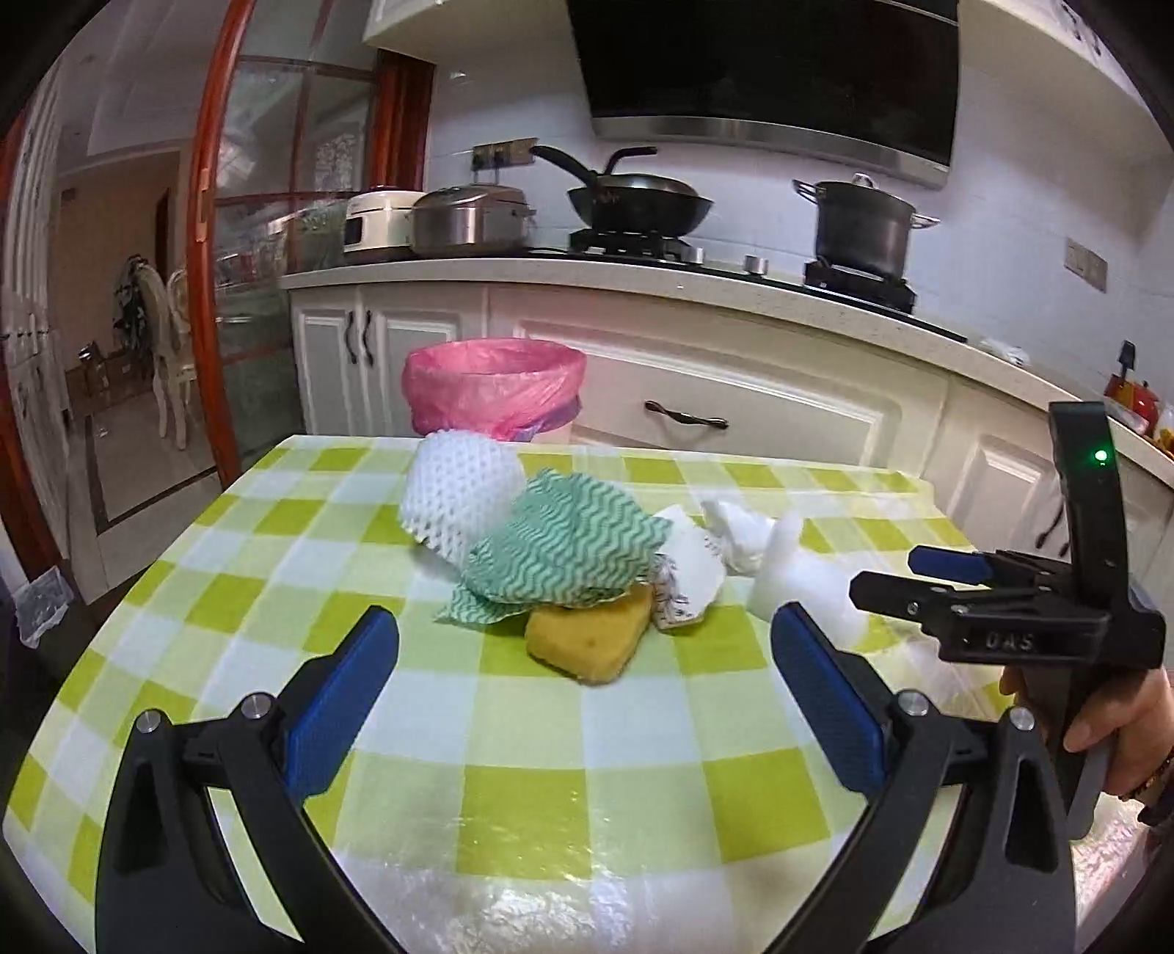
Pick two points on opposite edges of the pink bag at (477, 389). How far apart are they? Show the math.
Actual span ≈ 22.7 cm
Opposite edges: (403, 389), (579, 389)
Span in the image = 579 - 403 = 176 px
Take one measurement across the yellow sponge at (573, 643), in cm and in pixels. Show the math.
Actual span ≈ 6.5 cm
Opposite edges: (530, 654), (645, 627)
Span in the image = √((645 - 530)² + (654 - 627)²) = 118 px
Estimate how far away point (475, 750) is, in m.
0.19
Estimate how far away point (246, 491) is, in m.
0.37
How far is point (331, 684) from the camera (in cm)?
7.5
